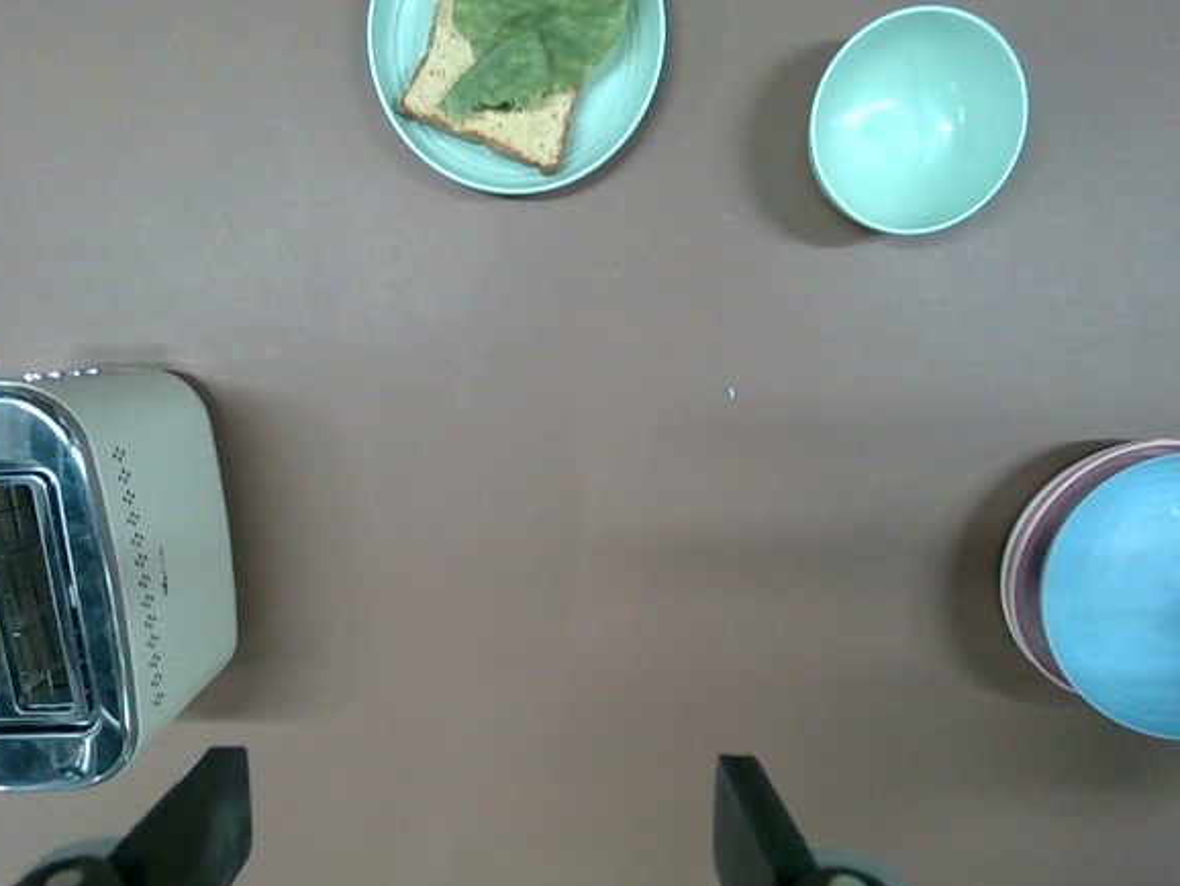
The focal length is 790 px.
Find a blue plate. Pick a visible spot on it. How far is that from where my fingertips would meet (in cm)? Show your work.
Where the fingertips would meet: pixel (483, 797), depth: about 16.4 cm
Blue plate: pixel (1109, 591), depth: about 58.7 cm
Forward = object depth - fingertip depth = 58.7 - 16.4 = 42.3 cm
Right of the fingertips: about 44.2 cm
Down from the fingertips: about 0.7 cm
Total distance = sqrt(forward^2 + right^2 + down^2) = sqrt(42.3^2 + 44.2^2 + 0.7^2) = 61.2 cm
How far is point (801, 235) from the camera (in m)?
0.56
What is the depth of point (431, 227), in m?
0.57
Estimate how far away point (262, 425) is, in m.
0.61
